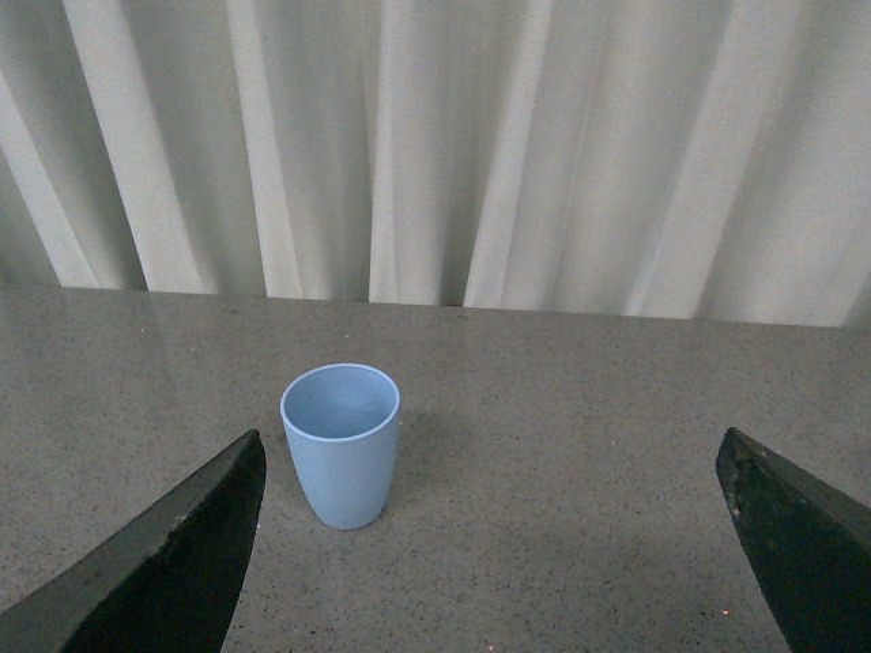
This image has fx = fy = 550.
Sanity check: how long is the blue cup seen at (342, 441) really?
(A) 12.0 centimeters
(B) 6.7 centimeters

A

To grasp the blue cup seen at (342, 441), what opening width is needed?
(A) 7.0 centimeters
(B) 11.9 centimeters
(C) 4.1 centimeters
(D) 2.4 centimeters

A

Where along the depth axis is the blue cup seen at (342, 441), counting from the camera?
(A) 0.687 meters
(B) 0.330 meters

B

